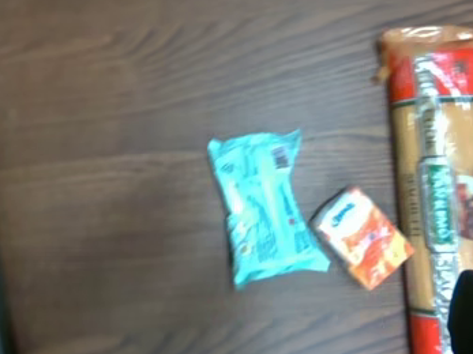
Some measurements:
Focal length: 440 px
- distance gripper fingertips→the orange packet at (353, 226)? A rough figure will do. Use a full sentence.
- Right now, the orange packet at (353, 226) is 31 cm from the gripper tips.
- Say how far the tool tip is from the teal packet at (276, 247). A rough figure will do. Use a full sentence.
- Right now, the teal packet at (276, 247) is 29 cm from the gripper tips.
